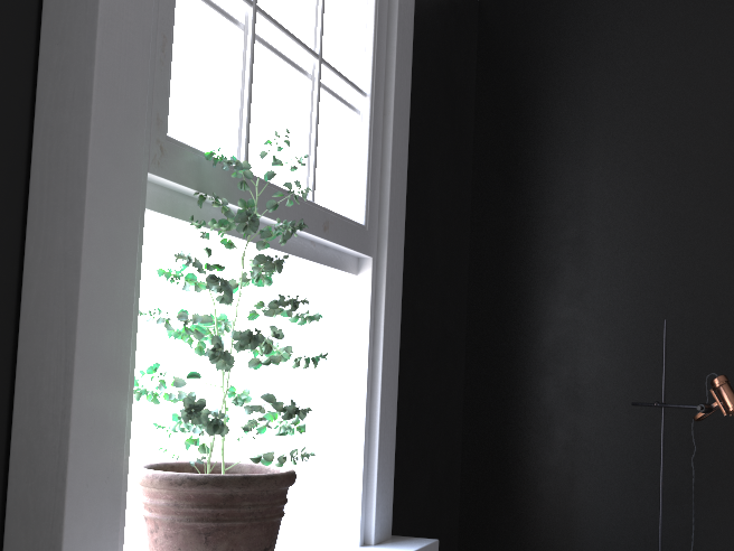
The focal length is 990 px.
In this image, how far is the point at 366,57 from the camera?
3459mm

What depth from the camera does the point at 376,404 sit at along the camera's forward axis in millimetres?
3448

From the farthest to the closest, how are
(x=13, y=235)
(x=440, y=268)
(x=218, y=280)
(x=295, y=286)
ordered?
(x=440, y=268) → (x=295, y=286) → (x=218, y=280) → (x=13, y=235)

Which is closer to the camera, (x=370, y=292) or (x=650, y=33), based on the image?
(x=370, y=292)

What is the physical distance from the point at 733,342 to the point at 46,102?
3.48 meters

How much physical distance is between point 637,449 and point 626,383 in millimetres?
317

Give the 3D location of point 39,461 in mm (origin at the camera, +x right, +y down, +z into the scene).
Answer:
(-617, 353, 1915)

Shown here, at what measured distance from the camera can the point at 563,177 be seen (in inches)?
193

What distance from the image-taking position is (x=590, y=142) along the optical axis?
4868 mm

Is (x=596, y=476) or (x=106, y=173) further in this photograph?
(x=596, y=476)

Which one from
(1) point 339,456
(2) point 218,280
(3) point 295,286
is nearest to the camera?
(2) point 218,280

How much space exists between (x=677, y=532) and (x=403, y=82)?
246 cm

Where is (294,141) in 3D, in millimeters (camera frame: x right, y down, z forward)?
(-208, -389, 2930)

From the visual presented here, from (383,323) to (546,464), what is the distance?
1698 millimetres

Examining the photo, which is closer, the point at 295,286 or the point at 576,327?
the point at 295,286

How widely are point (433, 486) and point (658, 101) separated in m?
2.14

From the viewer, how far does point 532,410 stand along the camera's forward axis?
190 inches

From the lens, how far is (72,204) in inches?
77.0

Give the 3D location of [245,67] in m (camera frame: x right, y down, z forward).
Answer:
(-0.32, -0.54, 2.65)

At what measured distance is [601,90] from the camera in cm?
488

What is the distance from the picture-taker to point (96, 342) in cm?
197

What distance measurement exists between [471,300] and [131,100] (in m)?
3.12

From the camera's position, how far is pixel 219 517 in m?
2.18
